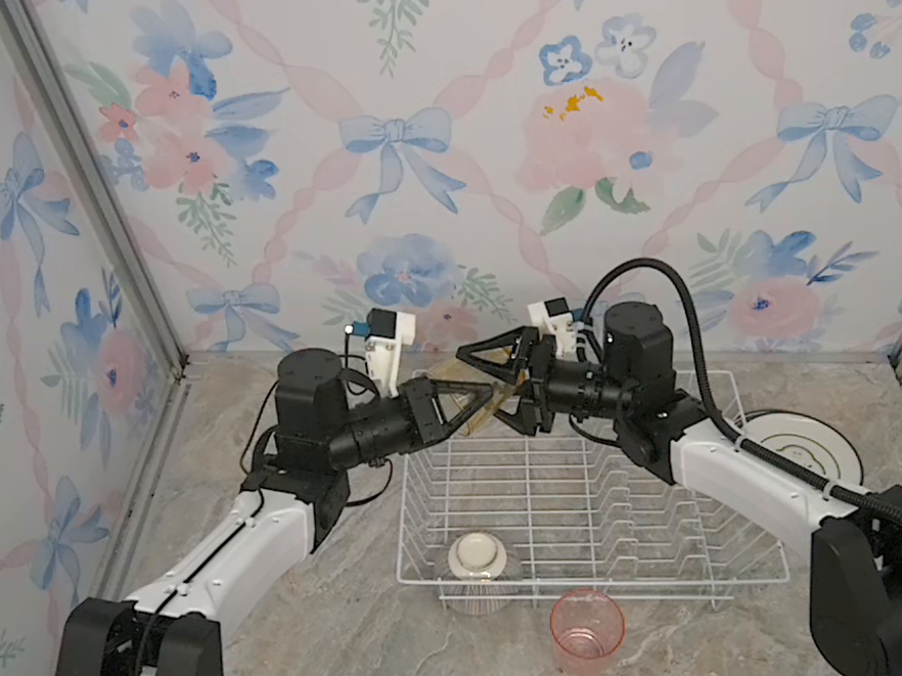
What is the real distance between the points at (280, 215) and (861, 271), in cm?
85.3
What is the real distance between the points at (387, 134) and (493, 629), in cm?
63.9
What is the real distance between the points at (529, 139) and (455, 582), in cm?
56.8
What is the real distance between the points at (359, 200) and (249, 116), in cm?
17.2
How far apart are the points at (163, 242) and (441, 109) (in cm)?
45.4
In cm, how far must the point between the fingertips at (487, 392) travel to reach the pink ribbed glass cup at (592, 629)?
33.1
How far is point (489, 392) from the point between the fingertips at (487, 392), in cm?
1.1
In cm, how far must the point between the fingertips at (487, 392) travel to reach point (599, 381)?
11.8
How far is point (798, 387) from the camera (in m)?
1.195
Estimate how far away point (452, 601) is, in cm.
92.0
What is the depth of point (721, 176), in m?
1.028
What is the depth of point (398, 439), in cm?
74.5
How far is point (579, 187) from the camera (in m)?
1.046
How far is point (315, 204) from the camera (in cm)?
105.6
